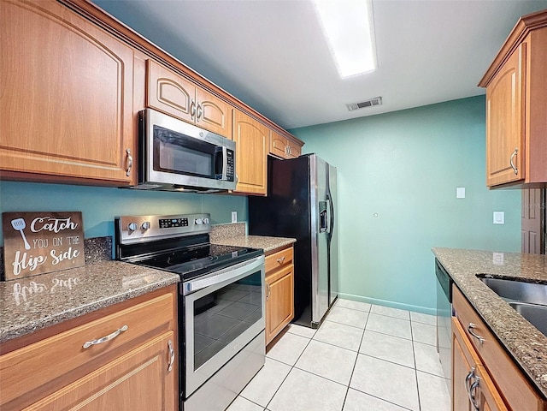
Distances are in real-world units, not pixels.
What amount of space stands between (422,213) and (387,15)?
78.5 inches

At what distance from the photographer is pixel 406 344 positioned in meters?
2.03

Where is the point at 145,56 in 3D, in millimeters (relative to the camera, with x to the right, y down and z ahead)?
(-697, -809, 1281)

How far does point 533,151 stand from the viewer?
3.78ft

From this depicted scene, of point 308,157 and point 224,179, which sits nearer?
point 224,179

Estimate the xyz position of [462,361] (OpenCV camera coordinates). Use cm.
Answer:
(80, 66, 99)

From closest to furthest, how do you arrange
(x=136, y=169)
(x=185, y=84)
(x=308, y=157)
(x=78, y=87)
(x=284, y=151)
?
(x=78, y=87), (x=136, y=169), (x=185, y=84), (x=308, y=157), (x=284, y=151)

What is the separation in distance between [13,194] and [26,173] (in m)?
0.30

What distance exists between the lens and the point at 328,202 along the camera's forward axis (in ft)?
8.45

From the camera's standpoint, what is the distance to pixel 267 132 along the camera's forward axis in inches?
93.5

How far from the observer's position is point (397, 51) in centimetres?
165

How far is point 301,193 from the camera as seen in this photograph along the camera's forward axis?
2295 millimetres

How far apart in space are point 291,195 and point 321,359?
1408 mm

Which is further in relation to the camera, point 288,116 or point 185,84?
point 288,116

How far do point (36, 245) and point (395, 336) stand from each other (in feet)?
8.73

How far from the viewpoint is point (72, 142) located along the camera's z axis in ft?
3.30

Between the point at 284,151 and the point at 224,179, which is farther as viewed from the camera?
the point at 284,151

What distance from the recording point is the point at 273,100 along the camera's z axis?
2.42 m

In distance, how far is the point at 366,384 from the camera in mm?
1583

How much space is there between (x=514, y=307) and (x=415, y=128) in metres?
2.17

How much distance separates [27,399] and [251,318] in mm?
1117

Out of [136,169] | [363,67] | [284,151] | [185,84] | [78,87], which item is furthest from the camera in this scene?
[284,151]

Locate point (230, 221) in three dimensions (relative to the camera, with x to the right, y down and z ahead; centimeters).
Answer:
(-44, 16, 239)
